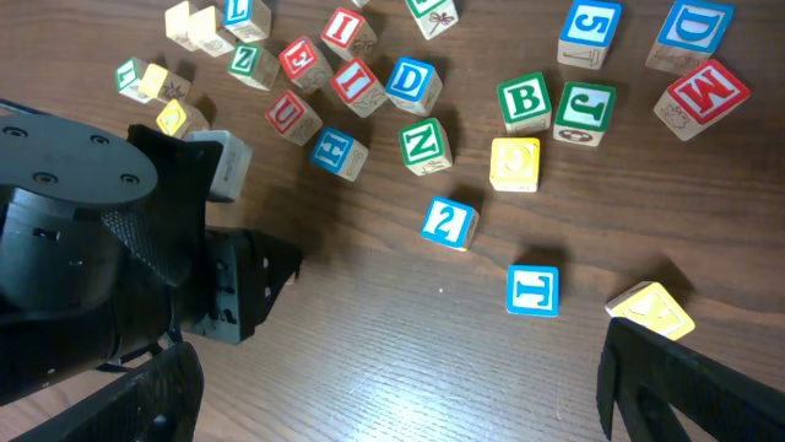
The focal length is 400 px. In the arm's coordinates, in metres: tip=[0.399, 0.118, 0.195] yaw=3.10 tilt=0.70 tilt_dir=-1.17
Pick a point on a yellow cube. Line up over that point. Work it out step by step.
Yellow cube: pixel (644, 305)
Spot straight below the gripper: (486, 321)
Error right in the image ≈ 0.092 m
Error up in the image ≈ 0.013 m
Image right, in the arm's axes = (cos(yaw), sin(yaw)) = (cos(3.10), sin(3.10)) = (-0.999, 0.042)
Image up, in the arm's axes = (-sin(yaw), cos(yaw)) = (-0.042, -0.999)
Move = error right × image right + error up × image up = 0.092 × (-0.999, 0.042) + 0.013 × (-0.042, -0.999) = (-0.092, -0.009) m
New position = tip + move = (0.399, 0.118) + (-0.092, -0.009) = (0.307, 0.109) m
Length of the move = √((-0.092)² + (-0.009)²) = 0.092 m
Already lined up (within 0.02 m)? 0.092 ≥ 0.02, so no
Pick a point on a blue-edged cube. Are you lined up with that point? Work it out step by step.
Blue-edged cube: pixel (532, 280)
Spot straight below the gripper: (486, 321)
Error right in the image ≈ 0.033 m
Error up in the image ≈ 0.027 m
Image right, in the arm's axes = (cos(yaw), sin(yaw)) = (cos(3.10), sin(3.10)) = (-0.999, 0.042)
Image up, in the arm's axes = (-sin(yaw), cos(yaw)) = (-0.042, -0.999)
Move = error right × image right + error up × image up = 0.033 × (-0.999, 0.042) + 0.027 × (-0.042, -0.999) = (-0.034, -0.026) m
New position = tip + move = (0.399, 0.118) + (-0.034, -0.026) = (0.365, 0.092) m
Length of the move = √((-0.034)² + (-0.026)²) = 0.043 m
Lined up (within 0.02 m)? 0.043 ≥ 0.02, so no
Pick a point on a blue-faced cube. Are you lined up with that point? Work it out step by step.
Blue-faced cube: pixel (450, 219)
Spot straight below the gripper: (486, 321)
Error right in the image ≈ -0.018 m
Error up in the image ≈ 0.069 m
Image right, in the arm's axes = (cos(yaw), sin(yaw)) = (cos(3.10), sin(3.10)) = (-0.999, 0.042)
Image up, in the arm's axes = (-sin(yaw), cos(yaw)) = (-0.042, -0.999)
Move = error right × image right + error up × image up = -0.018 × (-0.999, 0.042) + 0.069 × (-0.042, -0.999) = (0.015, -0.070) m
New position = tip + move = (0.399, 0.118) + (0.015, -0.070) = (0.414, 0.048) m
Length of the move = √(0.015² + (-0.070)²) = 0.072 m
Lined up (within 0.02 m)? 0.072 ≥ 0.02, so no
